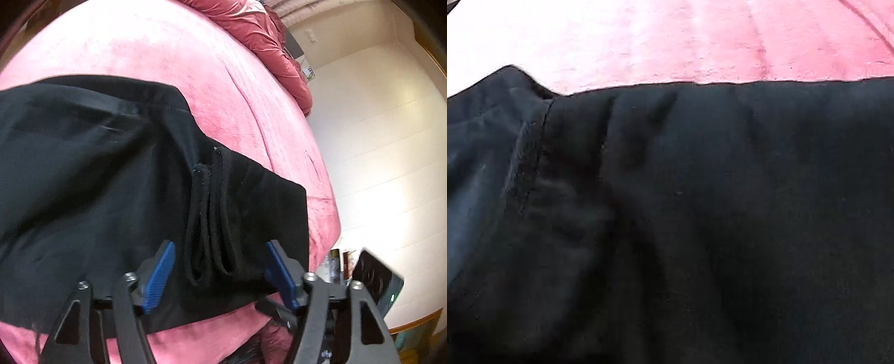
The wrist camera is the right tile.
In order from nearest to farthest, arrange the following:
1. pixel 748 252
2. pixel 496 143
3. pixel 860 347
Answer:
pixel 860 347 < pixel 748 252 < pixel 496 143

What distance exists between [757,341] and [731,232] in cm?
4.0

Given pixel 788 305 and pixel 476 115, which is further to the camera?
pixel 476 115

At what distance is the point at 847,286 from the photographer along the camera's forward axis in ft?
0.464

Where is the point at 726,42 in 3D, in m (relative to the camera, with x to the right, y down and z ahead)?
(0.044, -0.099, 0.293)

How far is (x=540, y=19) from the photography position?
0.414m

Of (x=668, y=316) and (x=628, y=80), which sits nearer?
(x=668, y=316)

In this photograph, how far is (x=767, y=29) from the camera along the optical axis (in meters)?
0.296

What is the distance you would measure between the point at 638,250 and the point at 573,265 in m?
0.025

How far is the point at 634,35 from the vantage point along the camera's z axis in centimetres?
32.8

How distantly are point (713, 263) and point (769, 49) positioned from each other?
17.9 centimetres

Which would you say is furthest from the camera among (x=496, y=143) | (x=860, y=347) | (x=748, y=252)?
(x=496, y=143)

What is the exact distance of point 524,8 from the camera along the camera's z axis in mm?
460

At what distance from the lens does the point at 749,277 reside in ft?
0.490

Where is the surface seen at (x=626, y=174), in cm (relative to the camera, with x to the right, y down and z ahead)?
(-1.8, -0.3, 17.7)

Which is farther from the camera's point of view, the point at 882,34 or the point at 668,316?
the point at 882,34

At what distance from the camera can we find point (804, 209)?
0.520ft

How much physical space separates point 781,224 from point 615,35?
0.240 metres

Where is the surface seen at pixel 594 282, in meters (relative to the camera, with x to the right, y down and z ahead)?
(-0.027, 0.036, 0.150)

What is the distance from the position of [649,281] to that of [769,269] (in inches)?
1.74

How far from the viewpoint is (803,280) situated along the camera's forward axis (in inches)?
5.70

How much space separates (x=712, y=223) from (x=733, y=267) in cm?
1.8

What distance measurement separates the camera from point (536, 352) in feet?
0.430
